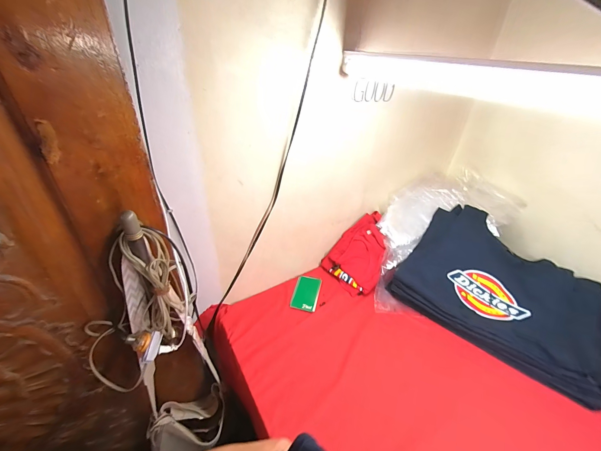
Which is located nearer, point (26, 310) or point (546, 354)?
point (26, 310)

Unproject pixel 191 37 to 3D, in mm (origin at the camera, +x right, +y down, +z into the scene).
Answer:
(-210, -360, 517)

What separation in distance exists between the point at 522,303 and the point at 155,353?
1.000 meters

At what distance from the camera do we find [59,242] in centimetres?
47.9

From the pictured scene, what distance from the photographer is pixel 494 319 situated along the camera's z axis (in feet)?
2.593

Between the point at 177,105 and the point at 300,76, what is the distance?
28.0cm

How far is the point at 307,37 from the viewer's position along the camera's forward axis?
59.9 centimetres

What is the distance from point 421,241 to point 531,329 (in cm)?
37.2

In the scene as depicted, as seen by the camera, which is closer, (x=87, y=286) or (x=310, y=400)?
(x=87, y=286)

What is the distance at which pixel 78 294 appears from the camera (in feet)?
1.710

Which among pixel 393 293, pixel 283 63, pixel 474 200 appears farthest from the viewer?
pixel 474 200

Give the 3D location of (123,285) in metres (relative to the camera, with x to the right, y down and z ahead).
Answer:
(-0.327, 0.110, 0.499)

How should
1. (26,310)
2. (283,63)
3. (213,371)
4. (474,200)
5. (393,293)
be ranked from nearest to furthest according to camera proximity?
(26,310)
(283,63)
(213,371)
(393,293)
(474,200)

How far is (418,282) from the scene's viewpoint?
2.872 ft

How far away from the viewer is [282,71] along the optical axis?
0.626 m

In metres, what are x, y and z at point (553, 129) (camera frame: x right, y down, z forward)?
(0.782, -0.298, 0.832)

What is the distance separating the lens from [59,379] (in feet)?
1.898

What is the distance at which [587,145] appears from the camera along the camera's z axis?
0.776 metres

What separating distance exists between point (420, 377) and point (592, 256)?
0.658 meters

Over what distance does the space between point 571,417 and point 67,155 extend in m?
1.113

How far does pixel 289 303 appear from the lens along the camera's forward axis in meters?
0.880

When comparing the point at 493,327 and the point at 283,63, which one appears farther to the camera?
the point at 493,327

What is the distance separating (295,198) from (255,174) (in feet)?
0.495
